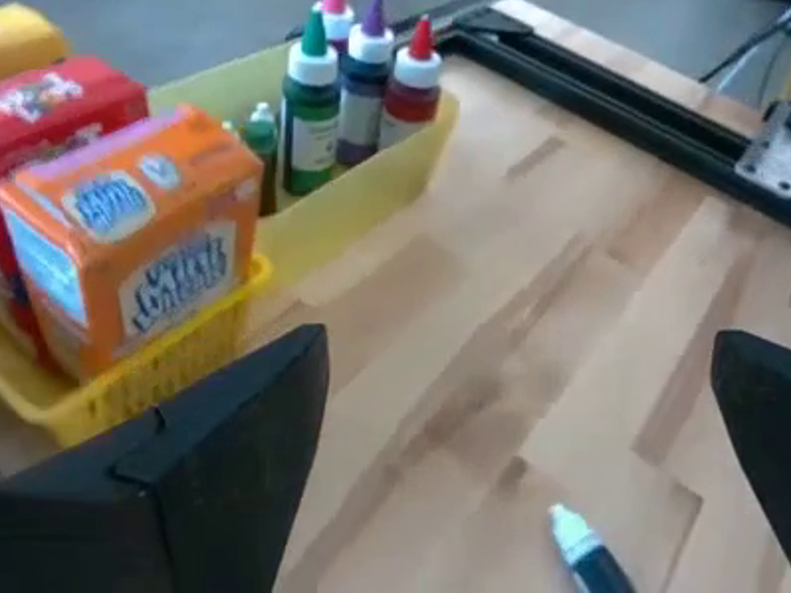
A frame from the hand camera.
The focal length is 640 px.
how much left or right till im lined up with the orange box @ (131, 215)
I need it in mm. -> 116 left
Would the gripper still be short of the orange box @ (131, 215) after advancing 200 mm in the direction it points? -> No.
